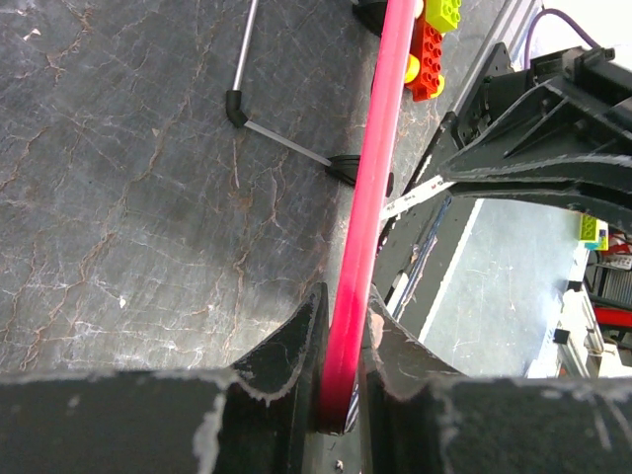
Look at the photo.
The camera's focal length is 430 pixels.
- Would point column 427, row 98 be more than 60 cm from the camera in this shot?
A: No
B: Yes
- A
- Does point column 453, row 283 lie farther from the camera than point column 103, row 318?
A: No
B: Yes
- B
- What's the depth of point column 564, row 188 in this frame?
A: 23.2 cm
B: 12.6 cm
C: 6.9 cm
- A
